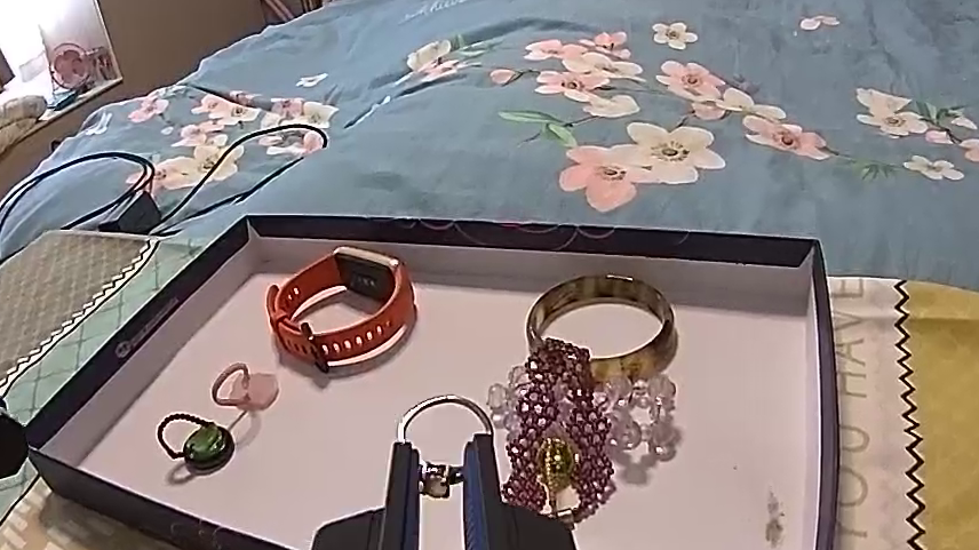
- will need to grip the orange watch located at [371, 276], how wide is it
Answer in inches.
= 2.6
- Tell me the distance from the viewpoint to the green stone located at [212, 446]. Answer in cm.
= 26.8
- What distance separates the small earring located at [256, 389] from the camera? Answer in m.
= 0.293
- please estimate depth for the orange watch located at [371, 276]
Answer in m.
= 0.329
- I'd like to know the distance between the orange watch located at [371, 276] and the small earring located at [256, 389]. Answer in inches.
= 3.0
